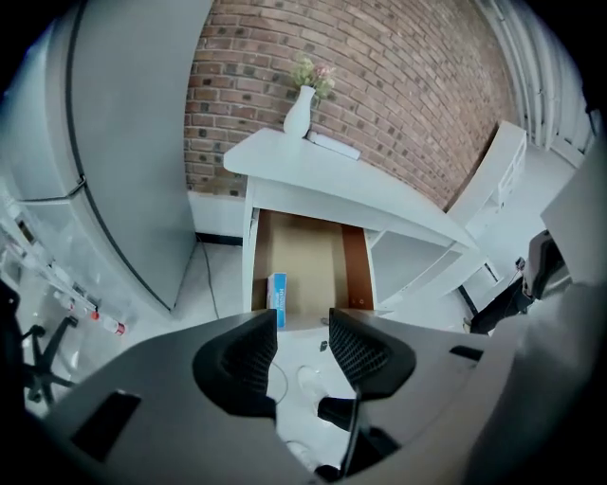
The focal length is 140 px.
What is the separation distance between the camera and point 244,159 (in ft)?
0.52

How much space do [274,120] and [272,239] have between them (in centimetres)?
60.4

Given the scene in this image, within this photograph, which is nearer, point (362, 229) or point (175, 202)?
point (362, 229)

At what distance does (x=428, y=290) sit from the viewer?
1321 millimetres

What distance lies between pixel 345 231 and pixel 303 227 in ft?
0.49

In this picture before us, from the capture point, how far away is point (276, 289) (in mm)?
228

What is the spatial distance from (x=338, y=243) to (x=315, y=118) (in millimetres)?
632

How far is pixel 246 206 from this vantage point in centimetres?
24.3

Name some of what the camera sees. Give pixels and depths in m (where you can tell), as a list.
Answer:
- white vase (299, 110): 0.467 m
- grey cabinet (123, 142)
- drawer (307, 256): 0.422 m
- box (277, 296): 0.225 m

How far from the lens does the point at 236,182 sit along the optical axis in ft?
2.49

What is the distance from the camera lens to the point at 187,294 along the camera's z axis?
67.6cm

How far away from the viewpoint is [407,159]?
804 mm

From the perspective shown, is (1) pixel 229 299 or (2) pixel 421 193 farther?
(2) pixel 421 193

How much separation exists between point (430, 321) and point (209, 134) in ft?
7.54

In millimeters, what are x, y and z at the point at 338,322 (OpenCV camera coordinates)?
(26, 63, 102)

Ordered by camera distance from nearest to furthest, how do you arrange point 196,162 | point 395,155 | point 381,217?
point 381,217 < point 196,162 < point 395,155

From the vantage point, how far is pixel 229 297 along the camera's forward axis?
0.77m

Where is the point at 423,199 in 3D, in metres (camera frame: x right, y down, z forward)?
(0.809, -0.293, 0.793)
